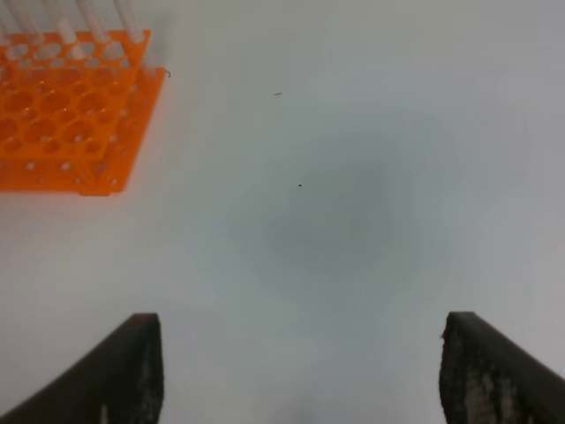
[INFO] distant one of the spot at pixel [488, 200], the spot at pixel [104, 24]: the spot at pixel [104, 24]
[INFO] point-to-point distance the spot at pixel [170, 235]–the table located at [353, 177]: 16.5 centimeters
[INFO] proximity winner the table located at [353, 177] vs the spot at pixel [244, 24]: the table located at [353, 177]
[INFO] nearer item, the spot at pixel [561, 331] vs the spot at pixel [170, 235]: the spot at pixel [561, 331]
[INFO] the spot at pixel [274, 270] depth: 41.9 centimeters
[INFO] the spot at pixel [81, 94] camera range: 47.4 centimeters
